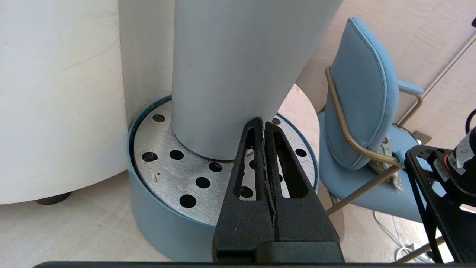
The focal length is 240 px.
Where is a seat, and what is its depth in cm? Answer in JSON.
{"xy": [356, 117], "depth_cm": 63.6}
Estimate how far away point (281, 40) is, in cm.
10.3
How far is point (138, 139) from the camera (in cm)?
16.1
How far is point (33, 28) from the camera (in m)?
0.099
